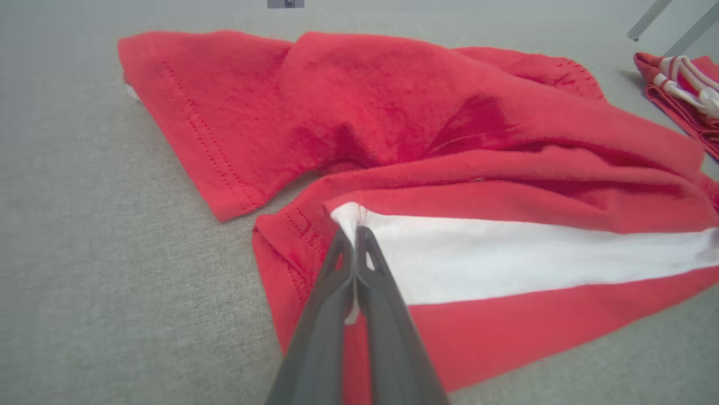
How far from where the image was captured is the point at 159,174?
0.442ft

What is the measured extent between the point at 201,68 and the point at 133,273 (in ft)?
0.296

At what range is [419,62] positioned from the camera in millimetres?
115

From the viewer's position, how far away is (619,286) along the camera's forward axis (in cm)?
14.1

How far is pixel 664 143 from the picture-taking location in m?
0.140

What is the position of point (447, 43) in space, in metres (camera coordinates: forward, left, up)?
(0.260, -0.085, 0.164)

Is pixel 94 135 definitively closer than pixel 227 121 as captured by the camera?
No

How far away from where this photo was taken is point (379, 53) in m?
0.114

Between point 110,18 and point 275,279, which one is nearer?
point 275,279

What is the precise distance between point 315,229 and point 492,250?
8.3 centimetres

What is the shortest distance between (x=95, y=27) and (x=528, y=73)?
32.2cm

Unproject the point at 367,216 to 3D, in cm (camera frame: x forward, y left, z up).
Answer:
(11.4, -0.4, -0.1)

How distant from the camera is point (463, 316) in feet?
0.403

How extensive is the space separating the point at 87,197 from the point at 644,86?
19.34 inches

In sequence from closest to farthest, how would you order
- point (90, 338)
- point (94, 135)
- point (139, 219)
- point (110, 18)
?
point (90, 338) < point (139, 219) < point (94, 135) < point (110, 18)

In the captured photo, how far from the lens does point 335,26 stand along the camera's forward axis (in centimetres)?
25.0

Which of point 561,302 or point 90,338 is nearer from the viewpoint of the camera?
point 90,338

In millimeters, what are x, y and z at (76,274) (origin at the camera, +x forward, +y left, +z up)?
(106, 114, -24)

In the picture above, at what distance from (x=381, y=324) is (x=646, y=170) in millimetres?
167

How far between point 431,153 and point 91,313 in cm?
15.3

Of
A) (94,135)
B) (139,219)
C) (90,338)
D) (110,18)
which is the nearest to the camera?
(90,338)

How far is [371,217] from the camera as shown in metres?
0.114

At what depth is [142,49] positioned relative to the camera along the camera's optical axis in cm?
11.3
